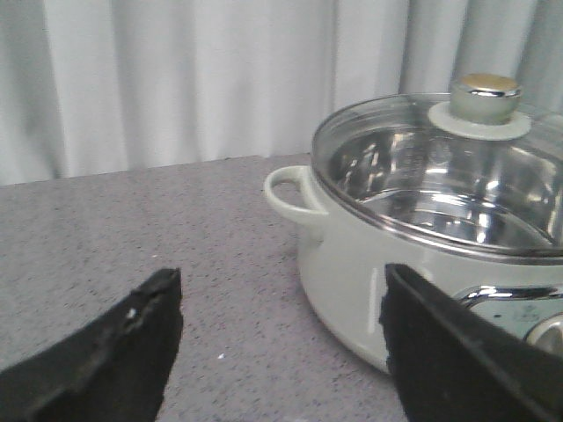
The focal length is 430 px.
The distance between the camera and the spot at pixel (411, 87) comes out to 69.8 cm.
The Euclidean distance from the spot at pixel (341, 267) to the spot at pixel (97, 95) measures 40.9 cm.
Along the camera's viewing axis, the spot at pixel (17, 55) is 51.5 cm out.
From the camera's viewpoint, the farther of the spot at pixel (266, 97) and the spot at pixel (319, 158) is the spot at pixel (266, 97).
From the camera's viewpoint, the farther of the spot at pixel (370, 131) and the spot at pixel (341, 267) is the spot at pixel (370, 131).
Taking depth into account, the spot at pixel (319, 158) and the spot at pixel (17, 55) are 40.3 cm apart.
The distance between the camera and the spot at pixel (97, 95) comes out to 55.1 cm.
